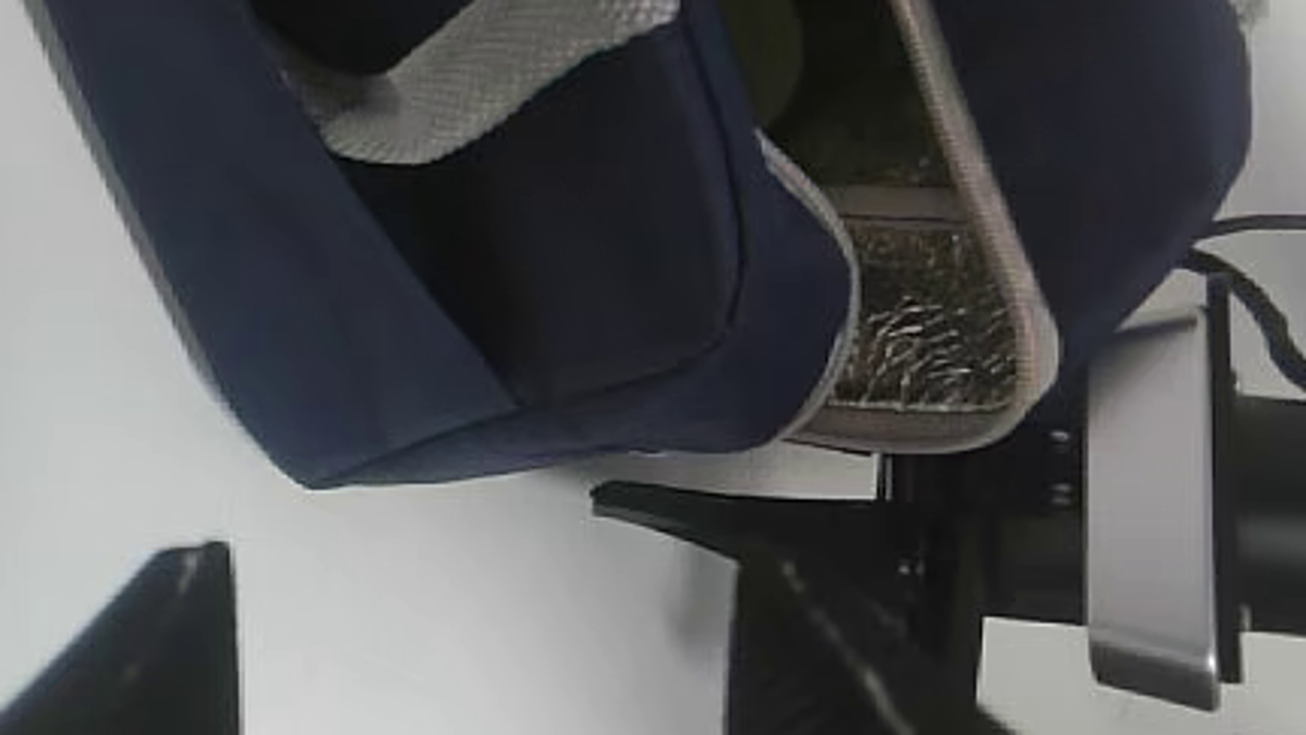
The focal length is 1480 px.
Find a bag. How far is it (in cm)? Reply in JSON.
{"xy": [464, 158], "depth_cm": 26.3}
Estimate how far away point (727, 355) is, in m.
0.238
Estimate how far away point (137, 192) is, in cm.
36.4
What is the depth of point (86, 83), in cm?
36.3
